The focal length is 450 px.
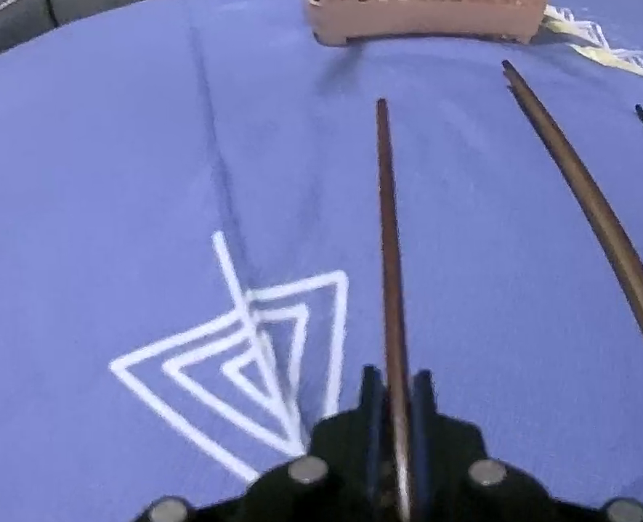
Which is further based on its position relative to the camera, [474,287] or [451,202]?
[451,202]

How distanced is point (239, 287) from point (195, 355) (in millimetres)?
27

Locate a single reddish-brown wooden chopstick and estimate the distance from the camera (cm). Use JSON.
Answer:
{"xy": [390, 229], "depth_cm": 15.8}

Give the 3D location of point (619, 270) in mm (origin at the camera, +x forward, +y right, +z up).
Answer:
(142, 111, -3)

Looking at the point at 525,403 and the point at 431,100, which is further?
the point at 431,100

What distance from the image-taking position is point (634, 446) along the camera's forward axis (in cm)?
10.7

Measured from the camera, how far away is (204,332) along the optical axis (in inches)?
5.41

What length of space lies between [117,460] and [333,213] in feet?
0.368

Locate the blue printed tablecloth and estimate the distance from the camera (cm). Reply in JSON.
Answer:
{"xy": [59, 171], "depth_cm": 19.1}

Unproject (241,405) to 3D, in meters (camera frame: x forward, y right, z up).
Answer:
(0.124, -0.024, -0.041)

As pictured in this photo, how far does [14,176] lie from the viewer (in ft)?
0.639

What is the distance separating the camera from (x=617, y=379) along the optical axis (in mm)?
120

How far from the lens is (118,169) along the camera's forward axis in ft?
0.611

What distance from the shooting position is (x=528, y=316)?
0.137 meters

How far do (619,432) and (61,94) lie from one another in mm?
337

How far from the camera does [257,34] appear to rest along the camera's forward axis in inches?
10.18

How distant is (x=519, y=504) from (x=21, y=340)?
0.165 metres

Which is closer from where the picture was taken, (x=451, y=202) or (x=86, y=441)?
(x=86, y=441)

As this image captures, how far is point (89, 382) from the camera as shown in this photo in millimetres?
129
